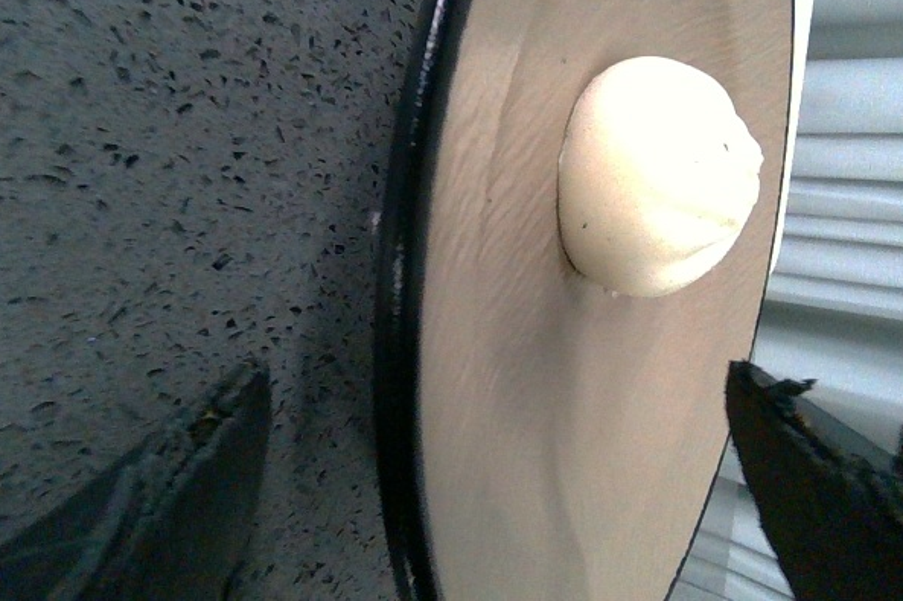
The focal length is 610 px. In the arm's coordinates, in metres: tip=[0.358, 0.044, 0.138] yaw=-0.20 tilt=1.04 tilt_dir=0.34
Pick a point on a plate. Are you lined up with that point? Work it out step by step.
Plate: at (498, 373)
Spot straight below the gripper: (323, 347)
Offset right in the picture ≈ 0.026 m
Offset up in the picture ≈ -0.007 m
Picture right, in the arm's axes = (cos(yaw), sin(yaw)) = (cos(-0.20), sin(-0.20)) = (0.980, -0.199)
Picture up, in the arm's axes = (-sin(yaw), cos(yaw)) = (0.199, 0.980)
Move = offset right * picture right + offset up * picture up = 0.026 * (0.980, -0.199) + (-0.007) * (0.199, 0.980) = (0.024, -0.012) m
New position = tip + move = (0.358, 0.044) + (0.024, -0.012) = (0.382, 0.032) m
Distance to move = sqrt(0.024^2 + (-0.012)^2) = 0.027 m
Lined up (within 0.02 m)? 0.027 >= 0.02, so no
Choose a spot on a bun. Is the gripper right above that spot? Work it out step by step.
Bun: at (658, 175)
Spot straight below the gripper: (323, 347)
Offset right in the picture ≈ 0.043 m
Offset up in the picture ≈ 0.035 m
Picture right, in the arm's axes = (cos(yaw), sin(yaw)) = (cos(-0.20), sin(-0.20)) = (0.980, -0.199)
Picture up, in the arm's axes = (-sin(yaw), cos(yaw)) = (0.199, 0.980)
Move = offset right * picture right + offset up * picture up = 0.043 * (0.980, -0.199) + 0.035 * (0.199, 0.980) = (0.049, 0.026) m
New position = tip + move = (0.358, 0.044) + (0.049, 0.026) = (0.407, 0.070) m
Distance to move = sqrt(0.049^2 + 0.026^2) = 0.055 m
Lined up (within 0.02 m)? 0.055 >= 0.02, so no
